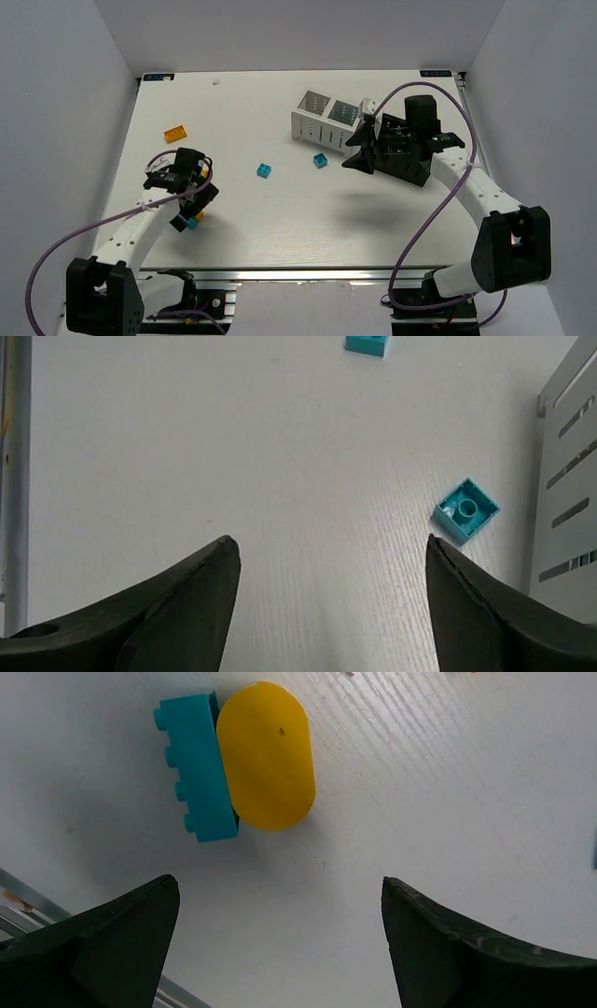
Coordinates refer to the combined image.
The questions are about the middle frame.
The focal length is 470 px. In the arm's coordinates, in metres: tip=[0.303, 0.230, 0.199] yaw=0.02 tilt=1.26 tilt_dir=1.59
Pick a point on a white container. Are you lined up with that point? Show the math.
White container: at (592, 477)
Spot straight below the gripper: (341, 618)
Offset right in the image ≈ 0.132 m
Offset up in the image ≈ 0.059 m
Image right, in the arm's axes = (cos(yaw), sin(yaw)) = (cos(0.02), sin(0.02)) = (1.000, 0.020)
Image up, in the arm's axes = (-sin(yaw), cos(yaw)) = (-0.020, 1.000)
Move = offset right × image right + offset up × image up = 0.132 × (1.000, 0.020) + 0.059 × (-0.020, 1.000) = (0.131, 0.062) m
New position = tip + move = (0.303, 0.230) + (0.131, 0.062) = (0.434, 0.292) m
Length of the move = √(0.131² + 0.062²) = 0.145 m
Lined up (within 0.02 m)? 0.145 ≥ 0.02, so no
